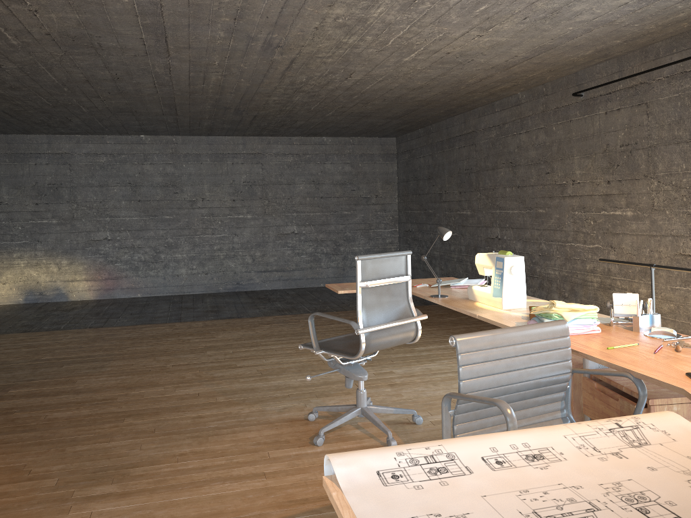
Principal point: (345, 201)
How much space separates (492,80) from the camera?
19.7 feet

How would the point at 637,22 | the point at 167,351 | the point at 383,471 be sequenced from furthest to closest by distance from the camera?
the point at 167,351 → the point at 637,22 → the point at 383,471

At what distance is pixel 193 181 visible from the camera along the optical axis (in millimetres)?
9797

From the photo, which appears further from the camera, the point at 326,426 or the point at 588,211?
the point at 588,211

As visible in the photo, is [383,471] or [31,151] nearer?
[383,471]

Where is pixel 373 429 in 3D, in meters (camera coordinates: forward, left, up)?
(3.39, -0.16, -1.30)

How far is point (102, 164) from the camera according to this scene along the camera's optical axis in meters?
9.45

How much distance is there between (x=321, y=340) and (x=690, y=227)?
292cm

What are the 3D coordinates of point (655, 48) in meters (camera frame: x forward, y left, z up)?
(4.72, -2.46, 1.21)

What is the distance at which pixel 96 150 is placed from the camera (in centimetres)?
943

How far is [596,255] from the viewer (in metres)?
5.46

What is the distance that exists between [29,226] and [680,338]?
924 cm

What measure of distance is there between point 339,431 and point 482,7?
272 centimetres

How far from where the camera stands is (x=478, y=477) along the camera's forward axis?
1148mm

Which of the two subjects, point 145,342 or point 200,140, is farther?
point 200,140

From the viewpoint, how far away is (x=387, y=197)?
10.6m

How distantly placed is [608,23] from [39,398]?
4.73m

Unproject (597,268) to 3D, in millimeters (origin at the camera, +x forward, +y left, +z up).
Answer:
(5450, -2306, -613)

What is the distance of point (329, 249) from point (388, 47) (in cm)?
608

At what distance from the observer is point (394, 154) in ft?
35.0

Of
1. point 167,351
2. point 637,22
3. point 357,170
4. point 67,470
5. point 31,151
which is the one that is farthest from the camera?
point 357,170

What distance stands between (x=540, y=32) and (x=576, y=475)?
377cm

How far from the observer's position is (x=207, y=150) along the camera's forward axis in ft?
32.4
